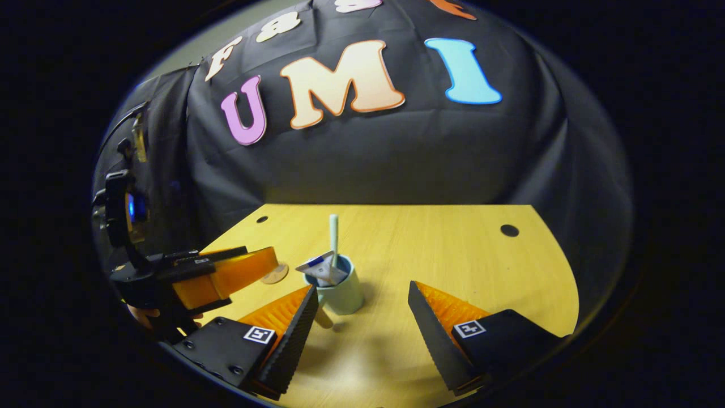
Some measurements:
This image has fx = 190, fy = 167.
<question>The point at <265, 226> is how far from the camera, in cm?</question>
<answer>about 65.6 cm</answer>
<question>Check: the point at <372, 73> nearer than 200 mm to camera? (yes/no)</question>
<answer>no</answer>
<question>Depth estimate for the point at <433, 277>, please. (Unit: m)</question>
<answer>about 0.325 m</answer>
